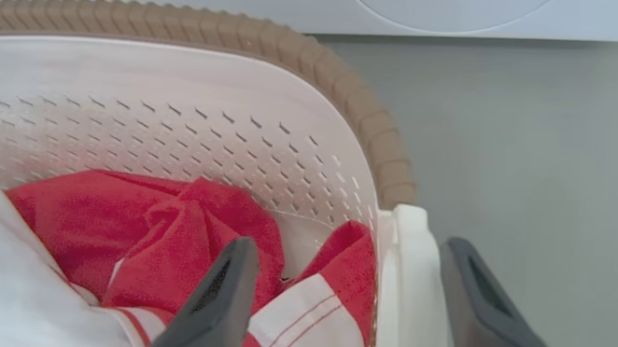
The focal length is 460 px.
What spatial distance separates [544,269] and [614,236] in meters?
0.04

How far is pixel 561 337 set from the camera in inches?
8.73

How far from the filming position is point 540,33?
0.825 ft

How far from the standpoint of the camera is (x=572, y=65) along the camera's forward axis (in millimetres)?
271

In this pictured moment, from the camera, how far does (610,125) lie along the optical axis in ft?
0.84

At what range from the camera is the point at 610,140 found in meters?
0.25

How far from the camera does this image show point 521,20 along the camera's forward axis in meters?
0.24

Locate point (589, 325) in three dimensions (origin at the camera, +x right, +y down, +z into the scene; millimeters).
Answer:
(147, 79, 222)

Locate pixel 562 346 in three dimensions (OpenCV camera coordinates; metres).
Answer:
(0.131, 0.089, 0.220)

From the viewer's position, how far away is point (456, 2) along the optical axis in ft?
0.78

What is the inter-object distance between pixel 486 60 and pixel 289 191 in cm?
16.9

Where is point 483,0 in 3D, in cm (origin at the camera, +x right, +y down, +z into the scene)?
(8.9, -8.9, 23.4)

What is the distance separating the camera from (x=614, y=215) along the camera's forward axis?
0.24 meters

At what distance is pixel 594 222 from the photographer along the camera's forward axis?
240 mm
